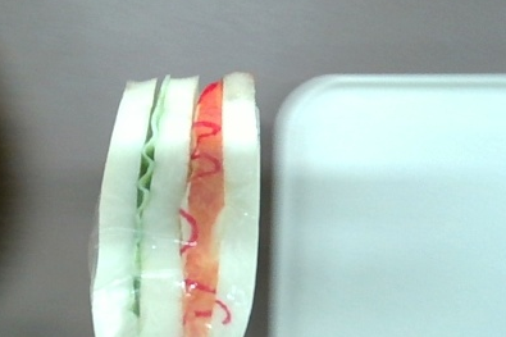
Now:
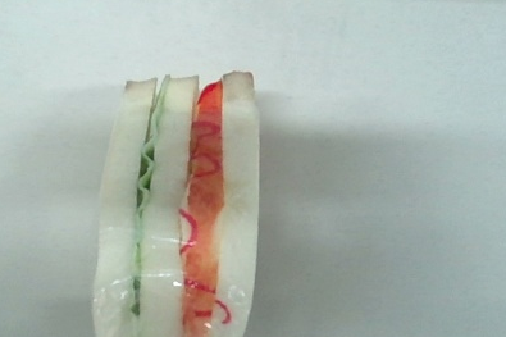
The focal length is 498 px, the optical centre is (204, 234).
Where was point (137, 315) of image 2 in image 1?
moved
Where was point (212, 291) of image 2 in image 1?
moved
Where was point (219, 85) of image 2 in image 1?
moved
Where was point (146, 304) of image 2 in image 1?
moved
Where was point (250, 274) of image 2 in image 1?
moved
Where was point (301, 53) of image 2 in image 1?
out of view
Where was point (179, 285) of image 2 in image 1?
moved
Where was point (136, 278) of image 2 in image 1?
moved
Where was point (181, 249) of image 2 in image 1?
moved
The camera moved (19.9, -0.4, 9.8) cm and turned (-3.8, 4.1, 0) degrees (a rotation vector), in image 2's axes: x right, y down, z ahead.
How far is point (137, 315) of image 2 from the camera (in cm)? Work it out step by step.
Same point in image 1: it moved, so can't triangulate
Depth by eye ≈ 12.1 cm
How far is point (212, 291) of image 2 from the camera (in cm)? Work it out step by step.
Same point in image 1: it moved, so can't triangulate
Depth by eye ≈ 12.3 cm
